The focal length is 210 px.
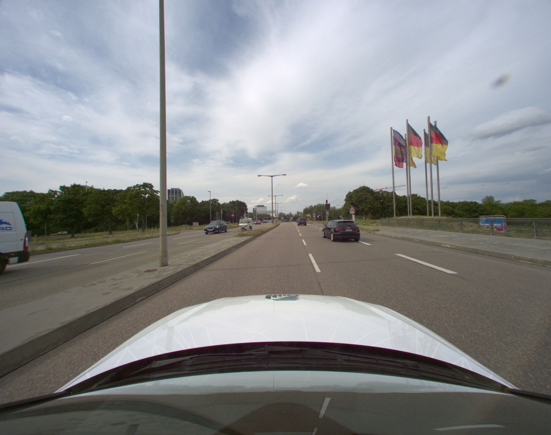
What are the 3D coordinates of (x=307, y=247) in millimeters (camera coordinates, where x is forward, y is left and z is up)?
(10781, -1479, -1591)

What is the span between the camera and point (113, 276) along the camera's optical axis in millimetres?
4976

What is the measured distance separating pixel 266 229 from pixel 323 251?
1516 cm

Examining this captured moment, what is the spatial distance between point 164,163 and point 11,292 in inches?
179

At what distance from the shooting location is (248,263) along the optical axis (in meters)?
7.01

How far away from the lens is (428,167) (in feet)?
142

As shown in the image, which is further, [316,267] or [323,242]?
[323,242]

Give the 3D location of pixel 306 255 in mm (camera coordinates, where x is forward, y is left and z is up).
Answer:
(8322, -1091, -1579)

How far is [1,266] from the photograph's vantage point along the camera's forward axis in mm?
6734

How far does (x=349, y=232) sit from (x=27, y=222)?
46.3ft

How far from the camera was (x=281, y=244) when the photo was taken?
11898 mm

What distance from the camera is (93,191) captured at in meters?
52.4

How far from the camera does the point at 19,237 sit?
7.13 meters

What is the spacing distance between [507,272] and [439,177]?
1699 inches

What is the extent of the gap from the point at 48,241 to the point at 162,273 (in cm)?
676

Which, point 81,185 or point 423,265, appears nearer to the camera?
point 423,265

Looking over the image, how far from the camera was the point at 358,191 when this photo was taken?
69471 mm

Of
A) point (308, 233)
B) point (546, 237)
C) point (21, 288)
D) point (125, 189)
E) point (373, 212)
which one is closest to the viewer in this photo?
point (21, 288)

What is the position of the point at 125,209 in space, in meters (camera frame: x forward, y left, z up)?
(41.74, 31.18, 1.30)

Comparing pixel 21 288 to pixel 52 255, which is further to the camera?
pixel 52 255

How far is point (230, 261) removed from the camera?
24.7 ft

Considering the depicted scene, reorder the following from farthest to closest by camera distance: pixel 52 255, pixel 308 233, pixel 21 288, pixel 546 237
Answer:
pixel 308 233, pixel 546 237, pixel 52 255, pixel 21 288

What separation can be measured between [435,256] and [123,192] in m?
50.5
